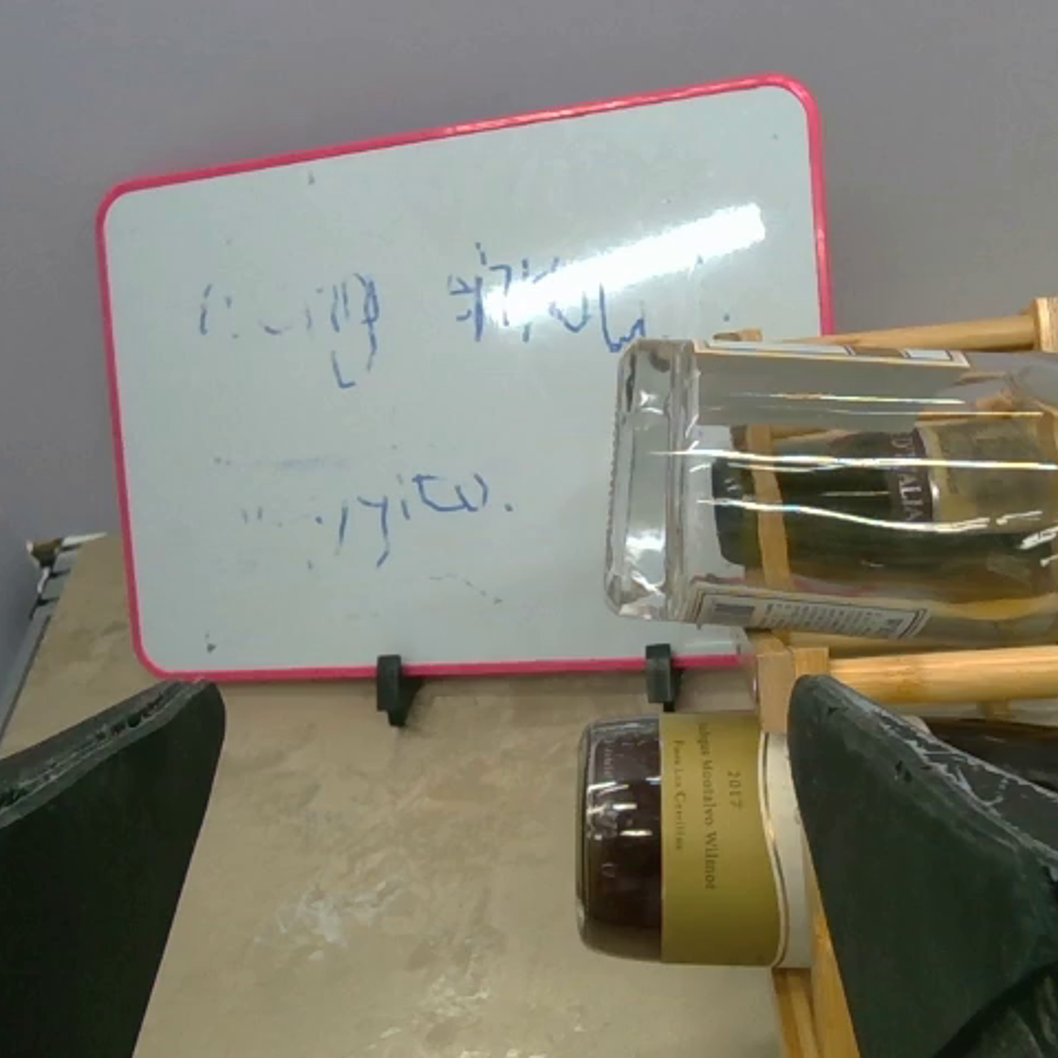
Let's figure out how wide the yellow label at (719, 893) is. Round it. 1 in
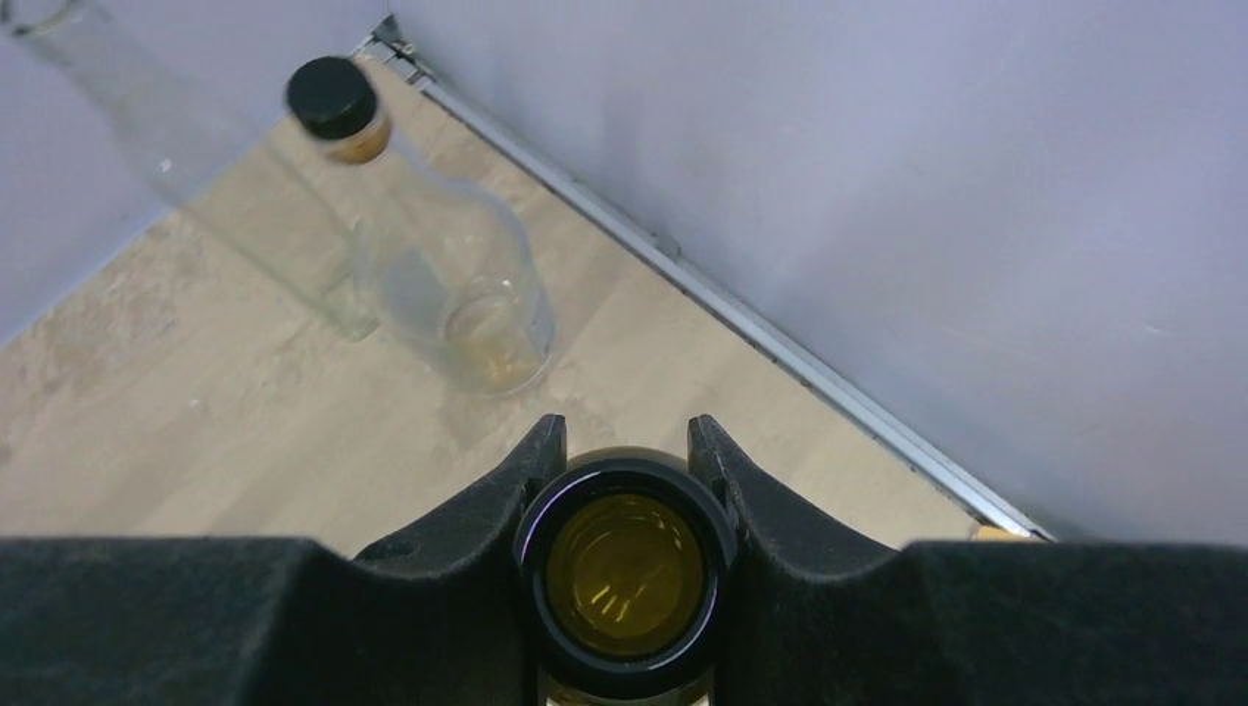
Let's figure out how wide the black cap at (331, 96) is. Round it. 1 in
